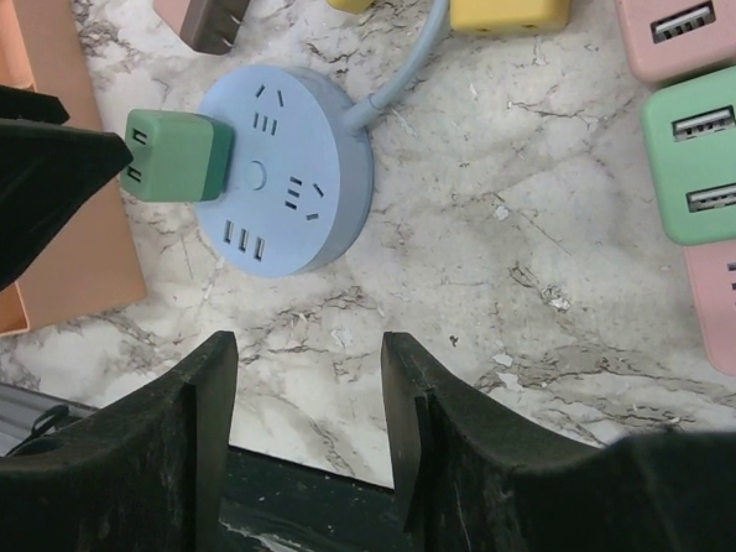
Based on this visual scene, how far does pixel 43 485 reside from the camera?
0.148ft

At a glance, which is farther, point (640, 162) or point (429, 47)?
point (429, 47)

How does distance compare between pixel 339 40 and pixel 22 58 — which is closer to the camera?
pixel 339 40

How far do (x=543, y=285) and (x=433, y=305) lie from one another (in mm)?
54

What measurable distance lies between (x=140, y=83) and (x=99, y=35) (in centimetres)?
5.5

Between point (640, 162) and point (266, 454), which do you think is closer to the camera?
point (640, 162)

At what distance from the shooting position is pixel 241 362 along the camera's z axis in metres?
0.354

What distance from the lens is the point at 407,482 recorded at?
0.108 meters

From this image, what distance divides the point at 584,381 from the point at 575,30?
141mm

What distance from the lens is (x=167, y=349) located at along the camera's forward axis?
1.305 feet

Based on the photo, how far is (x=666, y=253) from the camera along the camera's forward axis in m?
0.207

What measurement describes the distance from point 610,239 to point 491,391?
0.089 metres

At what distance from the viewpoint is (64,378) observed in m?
0.504

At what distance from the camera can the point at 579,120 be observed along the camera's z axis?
21.4 cm

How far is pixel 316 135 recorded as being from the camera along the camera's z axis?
0.813 ft

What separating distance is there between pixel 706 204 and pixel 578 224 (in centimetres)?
8.3

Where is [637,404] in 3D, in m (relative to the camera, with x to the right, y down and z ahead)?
(0.109, 0.052, 0.224)

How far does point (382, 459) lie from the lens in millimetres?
304

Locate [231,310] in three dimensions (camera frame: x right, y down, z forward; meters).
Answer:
(-0.090, 0.022, 0.348)

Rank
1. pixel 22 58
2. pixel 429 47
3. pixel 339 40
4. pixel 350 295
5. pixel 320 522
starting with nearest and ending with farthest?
pixel 429 47 → pixel 339 40 → pixel 350 295 → pixel 320 522 → pixel 22 58

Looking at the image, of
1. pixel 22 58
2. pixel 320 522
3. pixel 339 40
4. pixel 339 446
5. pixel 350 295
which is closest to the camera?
pixel 339 40

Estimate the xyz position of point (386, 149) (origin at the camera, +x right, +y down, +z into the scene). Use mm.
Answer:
(9, -61, 262)
